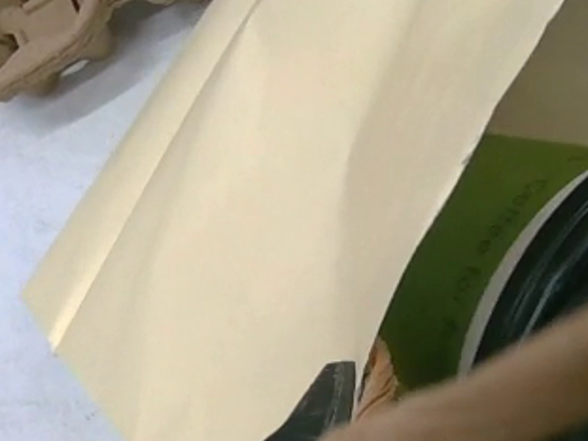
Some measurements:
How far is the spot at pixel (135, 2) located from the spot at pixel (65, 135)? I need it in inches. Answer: 3.5 in
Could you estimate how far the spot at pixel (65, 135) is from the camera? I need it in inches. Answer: 18.1 in
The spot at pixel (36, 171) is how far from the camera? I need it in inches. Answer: 18.1 in
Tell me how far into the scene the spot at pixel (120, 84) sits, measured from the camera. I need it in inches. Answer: 18.0 in
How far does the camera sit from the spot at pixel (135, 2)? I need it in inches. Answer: 18.4 in
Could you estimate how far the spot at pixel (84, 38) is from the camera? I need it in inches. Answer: 16.3 in
